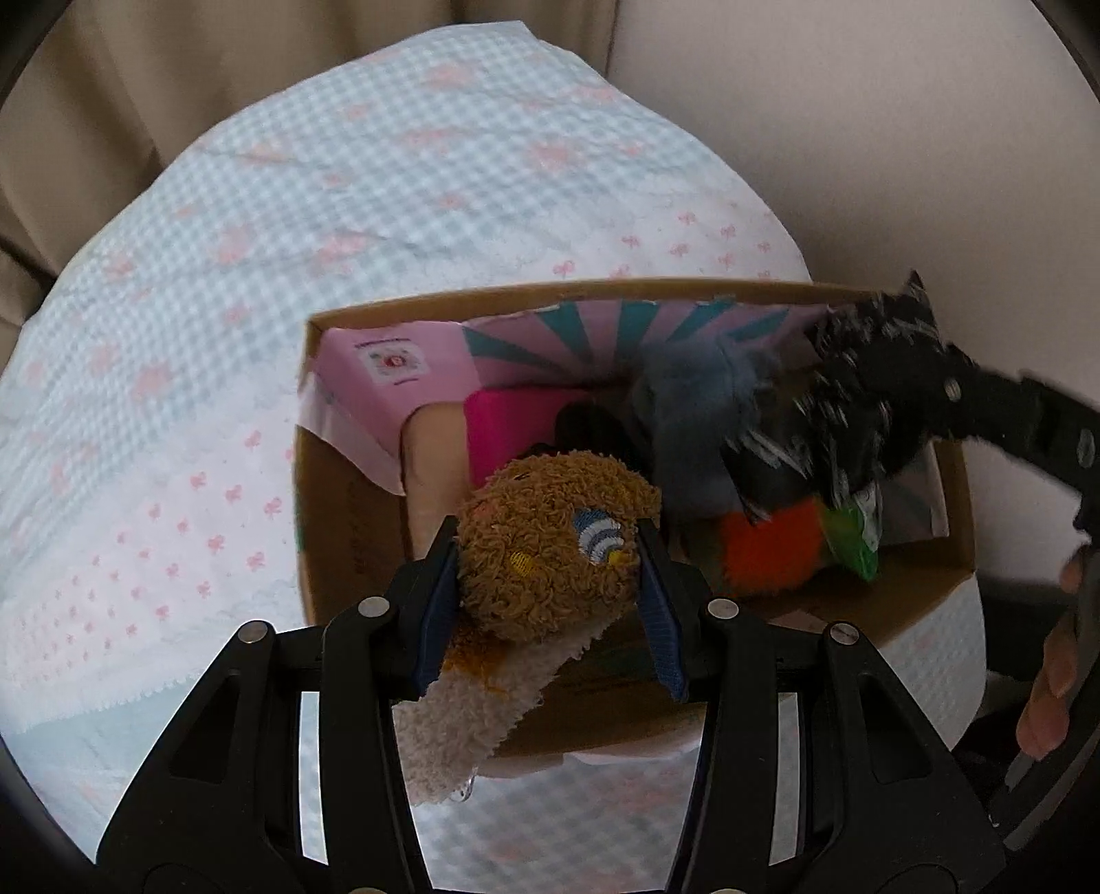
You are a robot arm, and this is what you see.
Q1. Which of the brown plush toy seen at [548, 551] or the orange fuzzy toy seen at [777, 553] does not have the other one to its left, from the camera's view?
[A] the brown plush toy
[B] the orange fuzzy toy
A1. A

Q2. If this image were rotated a full 360 degrees, on which side of the orange fuzzy toy seen at [777, 553] would the brown plush toy seen at [548, 551] be, right or left?
[A] right
[B] left
A2. B

